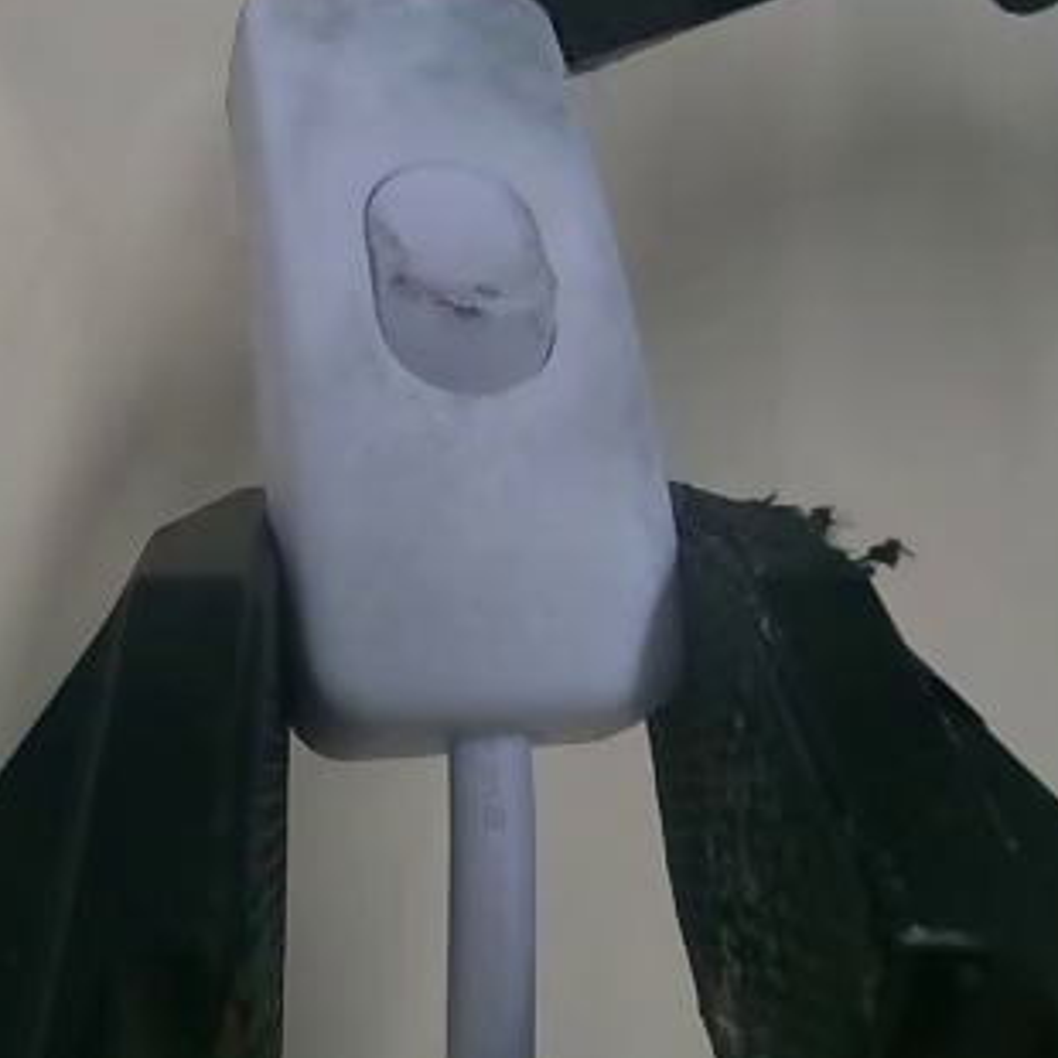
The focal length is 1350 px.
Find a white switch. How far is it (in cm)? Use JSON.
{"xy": [448, 363], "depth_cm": 8.7}
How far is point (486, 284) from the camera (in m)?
0.090
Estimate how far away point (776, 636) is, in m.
0.072
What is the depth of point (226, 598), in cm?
7.7
